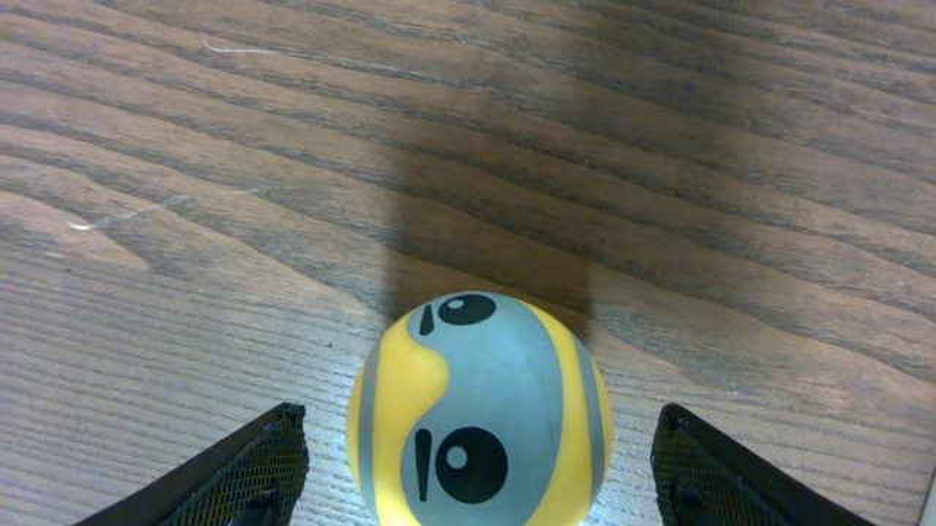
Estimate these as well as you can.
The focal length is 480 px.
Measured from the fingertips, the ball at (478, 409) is 1.5 centimetres away.
